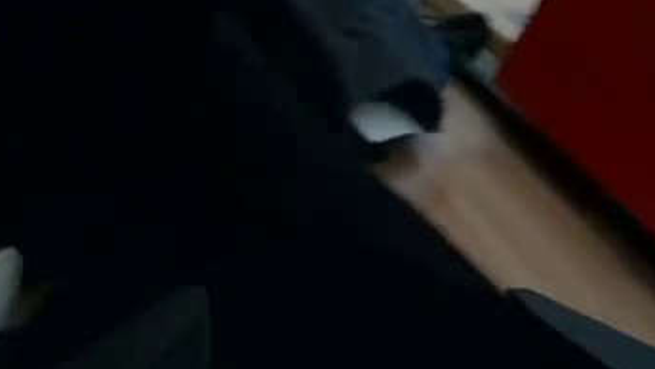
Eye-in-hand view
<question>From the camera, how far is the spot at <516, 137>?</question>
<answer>Roughly 0.591 metres from the viewpoint.</answer>
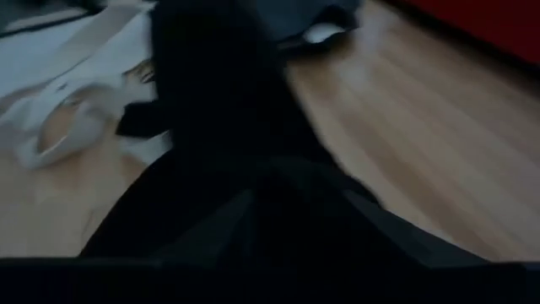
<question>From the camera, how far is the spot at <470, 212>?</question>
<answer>Roughly 0.247 metres from the viewpoint.</answer>
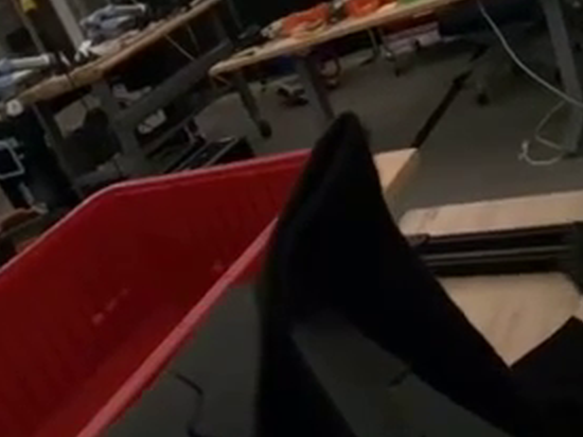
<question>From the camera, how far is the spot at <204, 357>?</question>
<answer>Roughly 0.078 metres from the viewpoint.</answer>
